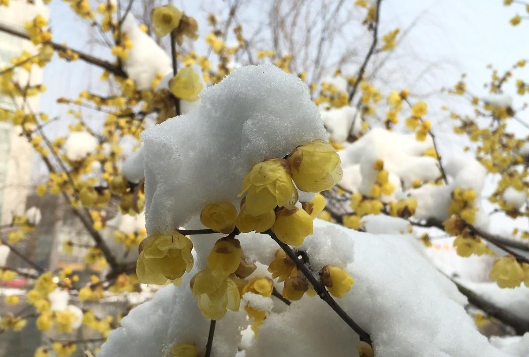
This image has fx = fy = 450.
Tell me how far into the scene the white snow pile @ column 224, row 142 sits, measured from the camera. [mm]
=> Its depth is about 155mm.
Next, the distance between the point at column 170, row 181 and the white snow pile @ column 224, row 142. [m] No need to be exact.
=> approx 0.02m
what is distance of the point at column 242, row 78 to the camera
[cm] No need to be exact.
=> Maybe 16cm.
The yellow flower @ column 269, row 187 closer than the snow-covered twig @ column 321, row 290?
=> Yes
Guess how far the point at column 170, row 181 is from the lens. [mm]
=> Close to 154mm.
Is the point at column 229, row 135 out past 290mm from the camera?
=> No
